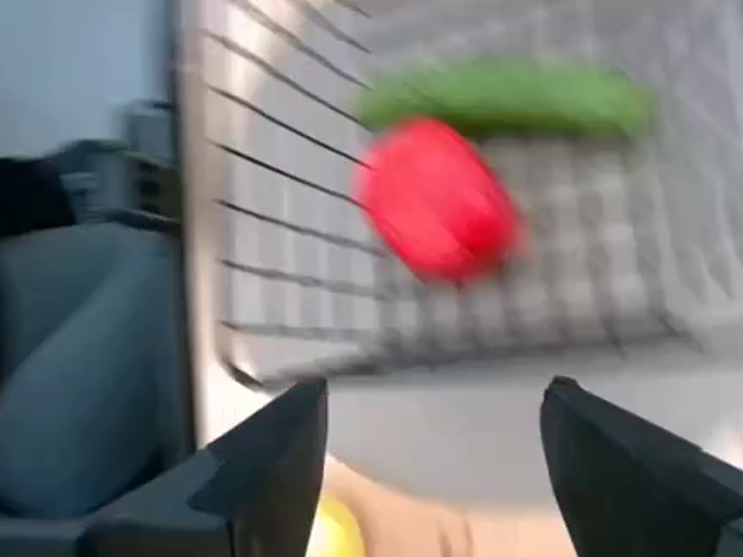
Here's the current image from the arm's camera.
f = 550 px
1. Seen from the camera, to align the gripper with the green cucumber at (489, 94), should I move the gripper left or right?
right
2. Poking the green cucumber at (489, 94) so it moves away from the image's vertical centre line: right or left side?
left
3. Rotate this image 180 degrees: would the red pepper at (431, 195) then appear higher than the green cucumber at (489, 94)?
yes
